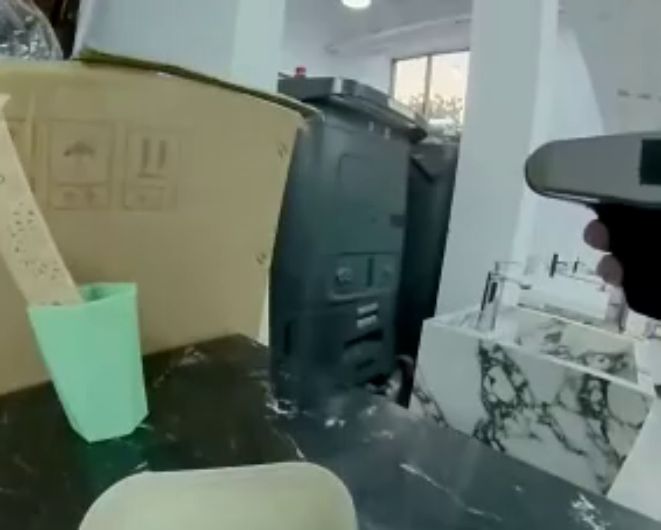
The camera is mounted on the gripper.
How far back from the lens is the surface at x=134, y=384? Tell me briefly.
Depth: 0.213 metres.

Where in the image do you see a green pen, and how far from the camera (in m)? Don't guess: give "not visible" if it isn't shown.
not visible

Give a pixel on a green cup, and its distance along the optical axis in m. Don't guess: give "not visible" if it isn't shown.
x=92, y=363, 0.188 metres

